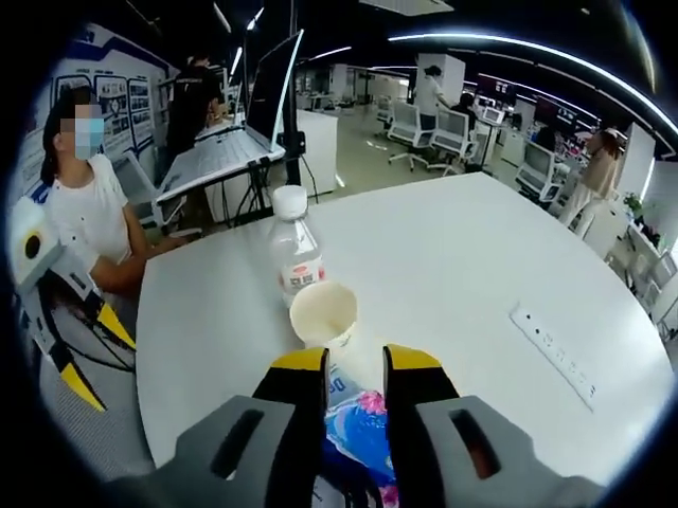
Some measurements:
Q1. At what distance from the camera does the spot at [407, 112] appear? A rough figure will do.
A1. ~2436 millimetres.

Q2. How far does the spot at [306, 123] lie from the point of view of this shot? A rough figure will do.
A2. ~1511 millimetres.

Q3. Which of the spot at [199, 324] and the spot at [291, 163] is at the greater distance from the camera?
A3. The spot at [291, 163].

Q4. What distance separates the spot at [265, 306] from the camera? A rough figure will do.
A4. ~298 millimetres.

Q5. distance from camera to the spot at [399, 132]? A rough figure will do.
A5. ~2600 millimetres.

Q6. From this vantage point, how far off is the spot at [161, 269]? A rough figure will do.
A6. ~332 millimetres.

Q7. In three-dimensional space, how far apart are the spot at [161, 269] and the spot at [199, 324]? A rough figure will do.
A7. ~188 millimetres.

